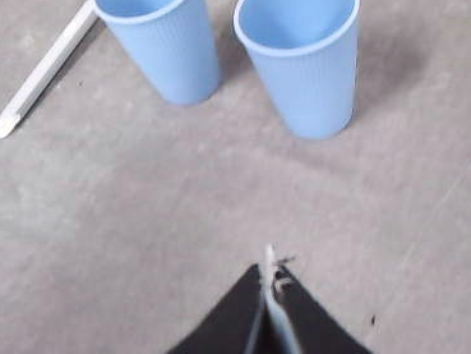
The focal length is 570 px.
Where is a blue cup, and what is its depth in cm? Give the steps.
Position in the image: (149, 0)
Opposite edges: (116, 38), (208, 18)
Span in pixels = sqrt((208 - 116)^2 + (38 - 18)^2) = 94 px
True span ≈ 7.0 cm
Depth = focal length * true span / span in pixels = 570 * 7.0 / 94 = 42.4 cm
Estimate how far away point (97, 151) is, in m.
0.486
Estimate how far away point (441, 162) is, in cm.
40.9
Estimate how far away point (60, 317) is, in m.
0.406
